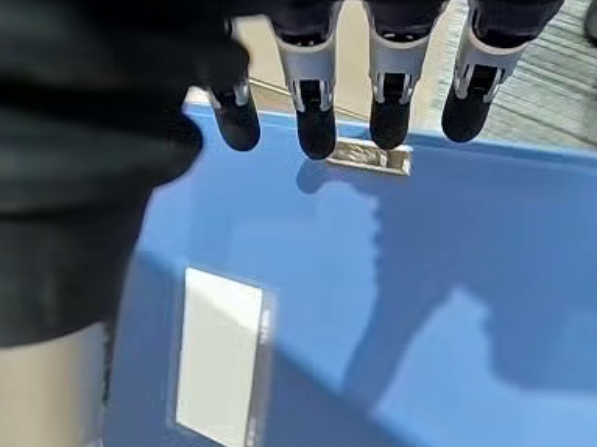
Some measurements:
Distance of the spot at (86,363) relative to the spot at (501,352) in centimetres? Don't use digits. Seventeen centimetres.
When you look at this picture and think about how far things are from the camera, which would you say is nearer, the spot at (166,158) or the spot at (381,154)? The spot at (166,158).
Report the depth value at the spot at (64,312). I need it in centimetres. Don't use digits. Six centimetres.
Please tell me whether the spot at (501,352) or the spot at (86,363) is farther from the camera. The spot at (501,352).
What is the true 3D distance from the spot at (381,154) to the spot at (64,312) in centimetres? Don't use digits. Sixteen centimetres.
